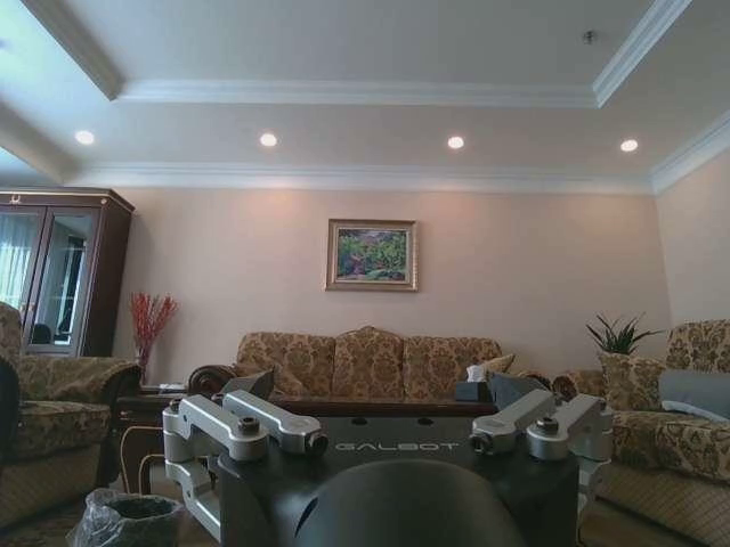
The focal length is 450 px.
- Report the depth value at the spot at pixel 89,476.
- 2.04 m.
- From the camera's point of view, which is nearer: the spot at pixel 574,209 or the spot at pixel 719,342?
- The spot at pixel 719,342.
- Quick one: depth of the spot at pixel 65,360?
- 2.27 m.
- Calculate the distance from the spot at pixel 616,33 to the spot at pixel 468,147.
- 1.30 m.
